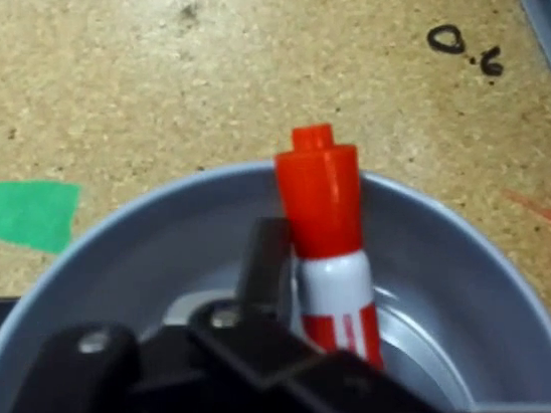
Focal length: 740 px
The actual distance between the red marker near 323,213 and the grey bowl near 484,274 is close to 5 centimeters.
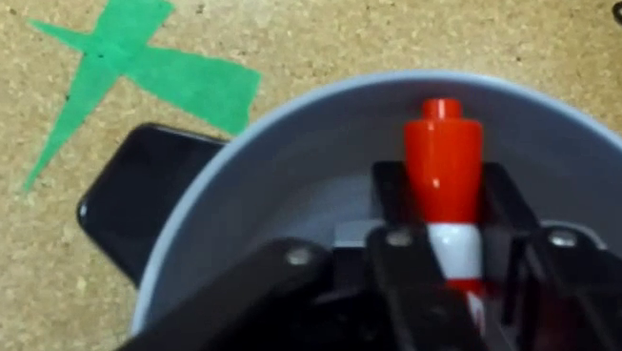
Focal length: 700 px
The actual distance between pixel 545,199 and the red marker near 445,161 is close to 5 centimeters.
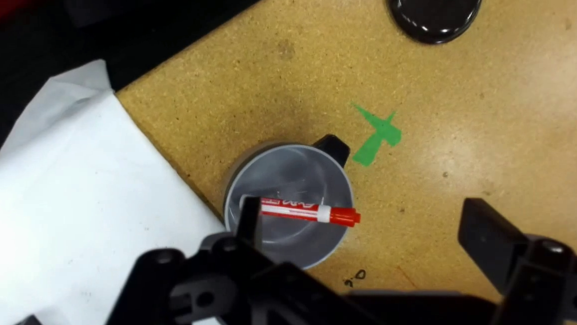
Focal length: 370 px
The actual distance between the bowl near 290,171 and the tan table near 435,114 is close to 19 centimeters.
